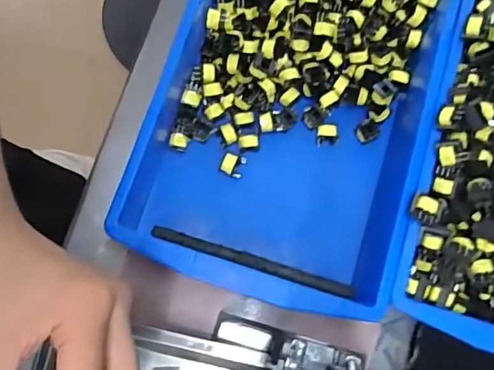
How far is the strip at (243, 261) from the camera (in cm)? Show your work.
Edge pixels: (152, 229), (353, 294)
True size ≈ 17.7 cm
Size in the image = √((353 - 152)² + (294 - 229)²) = 211 px
Focal length ≈ 490 px
Distance = focal length · true size / size in the image = 490 · 17.7 / 211 = 41.1 cm
